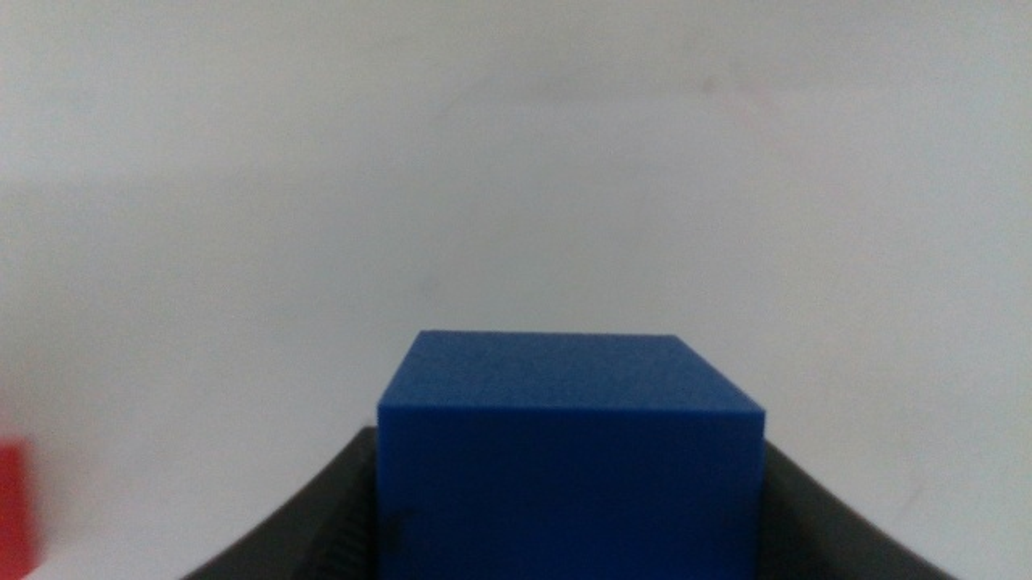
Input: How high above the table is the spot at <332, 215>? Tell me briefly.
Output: Its height is 0.0 in.
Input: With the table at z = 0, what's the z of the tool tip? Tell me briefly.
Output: The tips are 6.4 in up.
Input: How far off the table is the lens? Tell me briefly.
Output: The camera is at 11.1 in.
